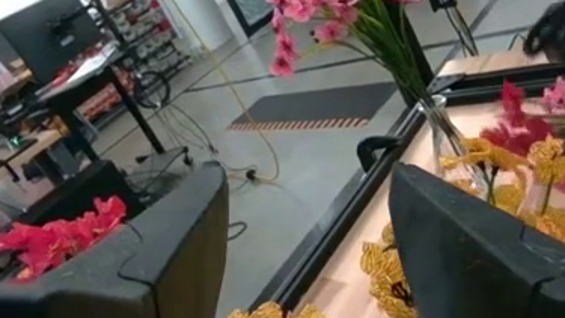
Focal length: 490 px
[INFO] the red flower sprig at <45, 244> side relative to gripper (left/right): left
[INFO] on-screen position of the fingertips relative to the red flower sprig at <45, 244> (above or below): above
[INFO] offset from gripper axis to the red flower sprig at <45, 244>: left: 152 mm; down: 139 mm
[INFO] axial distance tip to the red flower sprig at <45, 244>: 164 mm
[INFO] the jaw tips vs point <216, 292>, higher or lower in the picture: higher
